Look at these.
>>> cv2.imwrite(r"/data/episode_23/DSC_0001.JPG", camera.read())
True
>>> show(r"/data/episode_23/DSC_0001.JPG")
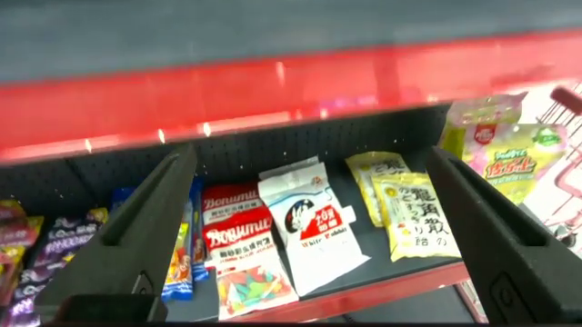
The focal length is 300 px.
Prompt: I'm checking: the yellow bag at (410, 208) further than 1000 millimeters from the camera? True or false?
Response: False

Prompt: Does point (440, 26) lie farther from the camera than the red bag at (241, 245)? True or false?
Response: False

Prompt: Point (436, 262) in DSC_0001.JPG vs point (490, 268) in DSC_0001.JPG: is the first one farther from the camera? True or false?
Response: True

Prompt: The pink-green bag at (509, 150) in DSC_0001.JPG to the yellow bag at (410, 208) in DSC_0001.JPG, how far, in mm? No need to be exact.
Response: 194 millimeters

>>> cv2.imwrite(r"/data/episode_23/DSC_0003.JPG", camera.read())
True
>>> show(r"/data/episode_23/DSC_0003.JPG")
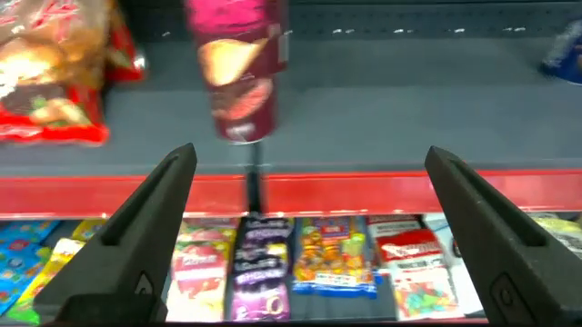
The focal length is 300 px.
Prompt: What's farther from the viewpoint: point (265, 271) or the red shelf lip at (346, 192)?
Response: Point (265, 271)

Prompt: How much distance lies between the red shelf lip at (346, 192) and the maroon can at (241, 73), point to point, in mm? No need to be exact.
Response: 137 millimeters

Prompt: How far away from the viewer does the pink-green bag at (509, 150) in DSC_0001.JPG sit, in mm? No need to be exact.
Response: 508 millimeters

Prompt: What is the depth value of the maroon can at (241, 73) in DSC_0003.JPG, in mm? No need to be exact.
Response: 242 millimeters

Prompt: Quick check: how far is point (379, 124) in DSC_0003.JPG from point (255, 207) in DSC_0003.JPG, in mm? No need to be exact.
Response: 156 millimeters

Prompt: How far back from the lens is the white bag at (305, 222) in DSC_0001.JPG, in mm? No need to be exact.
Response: 543 millimeters

